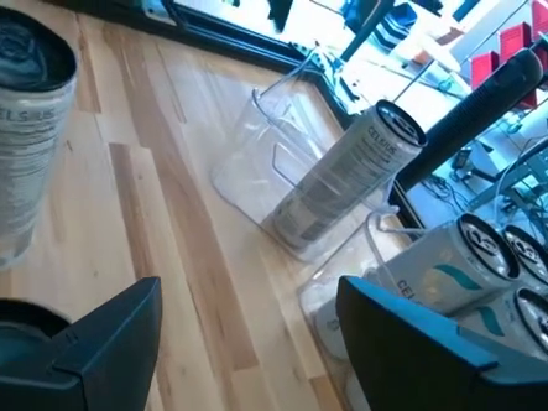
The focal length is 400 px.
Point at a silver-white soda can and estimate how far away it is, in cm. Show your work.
Position in the image: (455, 266)
Edges: (426, 234), (460, 309)
Size in pixels = √((460 - 426)² + (309 - 234)²) = 82 px
Actual size ≈ 5.3 cm
Depth = focal length · actual size / size in pixels = 400 · 5.3 / 82 = 25.9 cm
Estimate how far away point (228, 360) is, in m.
0.311
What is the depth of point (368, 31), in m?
3.400
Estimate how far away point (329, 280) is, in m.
0.418
